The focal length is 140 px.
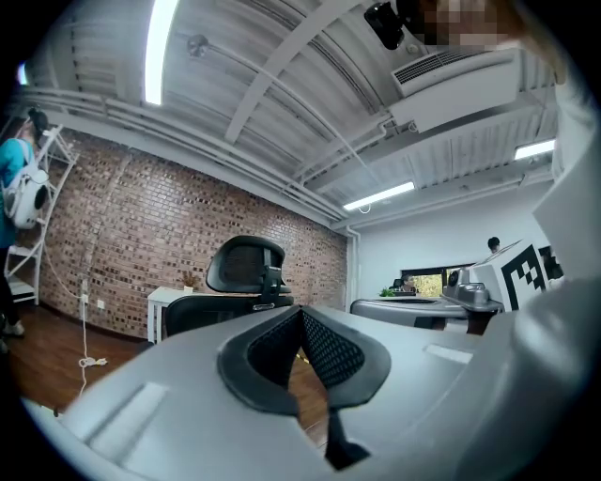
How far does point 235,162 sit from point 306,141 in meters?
1.052

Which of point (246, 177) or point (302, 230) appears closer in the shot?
point (246, 177)

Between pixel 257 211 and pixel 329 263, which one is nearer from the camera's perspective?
pixel 257 211

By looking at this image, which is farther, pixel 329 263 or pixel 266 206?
pixel 329 263

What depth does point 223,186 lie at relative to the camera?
188.9 cm

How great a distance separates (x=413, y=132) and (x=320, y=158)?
131.3cm

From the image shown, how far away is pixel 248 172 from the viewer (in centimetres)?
192.8

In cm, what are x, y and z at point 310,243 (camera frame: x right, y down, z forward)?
(21.2, 12.3, 291.4)

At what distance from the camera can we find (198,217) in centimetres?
161.3

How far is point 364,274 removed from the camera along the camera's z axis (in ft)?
10.562

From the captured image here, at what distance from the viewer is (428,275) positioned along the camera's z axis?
2.318 m

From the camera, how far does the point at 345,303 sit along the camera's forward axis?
3.404 meters

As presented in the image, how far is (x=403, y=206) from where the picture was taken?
7.736 ft

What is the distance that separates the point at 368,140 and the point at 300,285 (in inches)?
97.63

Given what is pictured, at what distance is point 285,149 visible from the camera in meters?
1.976

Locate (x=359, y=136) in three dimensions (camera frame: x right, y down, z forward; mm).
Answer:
(695, -1193, 1384)

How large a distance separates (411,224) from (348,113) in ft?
8.911

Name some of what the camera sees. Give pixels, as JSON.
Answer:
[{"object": "chair", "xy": [238, 281]}]
